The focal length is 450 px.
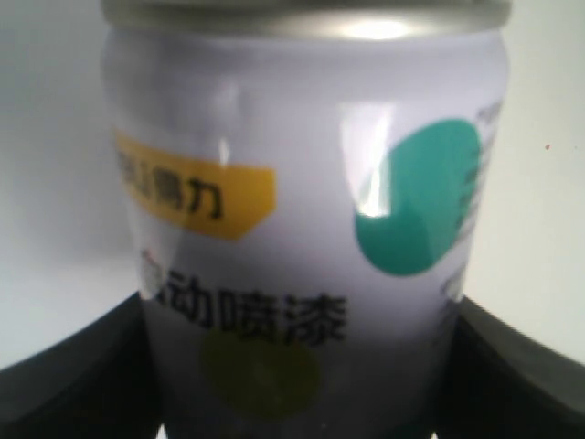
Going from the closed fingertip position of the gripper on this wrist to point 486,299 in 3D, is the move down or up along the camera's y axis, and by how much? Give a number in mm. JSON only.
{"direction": "down", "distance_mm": 28}

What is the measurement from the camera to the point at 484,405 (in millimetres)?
78

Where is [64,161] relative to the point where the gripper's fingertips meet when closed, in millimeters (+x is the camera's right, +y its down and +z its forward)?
(-87, -49, 50)

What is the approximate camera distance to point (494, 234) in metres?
0.285

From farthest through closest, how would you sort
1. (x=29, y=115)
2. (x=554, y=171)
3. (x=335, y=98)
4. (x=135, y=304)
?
(x=554, y=171) > (x=29, y=115) > (x=135, y=304) > (x=335, y=98)

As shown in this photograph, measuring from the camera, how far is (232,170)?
62 mm

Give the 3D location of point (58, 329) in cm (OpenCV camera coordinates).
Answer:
(-8.8, 4.8, 17.2)

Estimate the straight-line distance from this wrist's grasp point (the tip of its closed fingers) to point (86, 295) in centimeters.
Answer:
9.8

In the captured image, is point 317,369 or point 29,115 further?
point 29,115

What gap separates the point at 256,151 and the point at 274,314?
2.5 cm

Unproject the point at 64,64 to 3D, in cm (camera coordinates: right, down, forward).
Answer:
(-8.5, -5.1, 16.9)

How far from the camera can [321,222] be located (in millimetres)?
64

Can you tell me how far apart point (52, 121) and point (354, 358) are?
148mm

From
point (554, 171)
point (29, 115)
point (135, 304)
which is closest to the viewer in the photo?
point (135, 304)

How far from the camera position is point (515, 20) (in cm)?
28.8

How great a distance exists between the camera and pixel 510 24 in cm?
28.6

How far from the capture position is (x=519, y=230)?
29.6 centimetres

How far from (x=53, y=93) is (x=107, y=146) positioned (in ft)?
0.085

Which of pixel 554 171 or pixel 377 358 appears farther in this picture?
pixel 554 171

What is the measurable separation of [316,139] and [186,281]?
3.1cm

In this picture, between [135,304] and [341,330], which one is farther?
[135,304]

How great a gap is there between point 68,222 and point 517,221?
0.862ft

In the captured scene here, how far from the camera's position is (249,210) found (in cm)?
6.4

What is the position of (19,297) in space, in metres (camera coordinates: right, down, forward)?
(-0.099, 0.035, 0.165)

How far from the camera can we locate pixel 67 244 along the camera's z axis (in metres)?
0.172

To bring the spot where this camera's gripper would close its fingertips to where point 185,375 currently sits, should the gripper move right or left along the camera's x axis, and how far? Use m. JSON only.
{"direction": "left", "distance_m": 0.020}

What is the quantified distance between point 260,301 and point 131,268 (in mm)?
130
